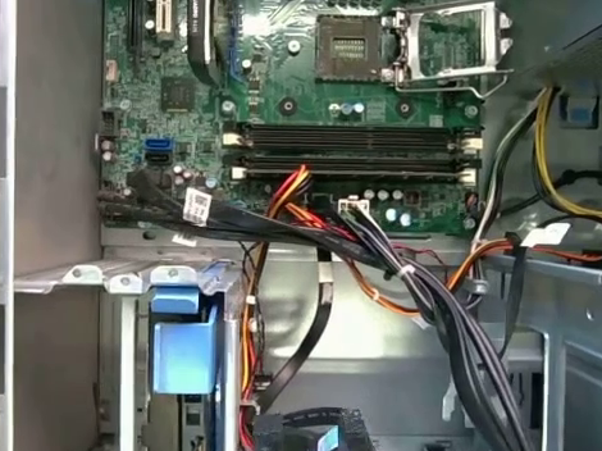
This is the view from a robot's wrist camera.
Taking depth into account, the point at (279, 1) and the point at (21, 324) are 9.6 inches apart.
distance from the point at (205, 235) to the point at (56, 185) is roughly 3.2 inches
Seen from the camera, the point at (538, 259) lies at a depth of 10.2 inches.
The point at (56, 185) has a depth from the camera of 10.2 inches.
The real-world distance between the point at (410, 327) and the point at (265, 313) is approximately 3.9 inches.
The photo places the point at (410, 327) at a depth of 13.8 inches.
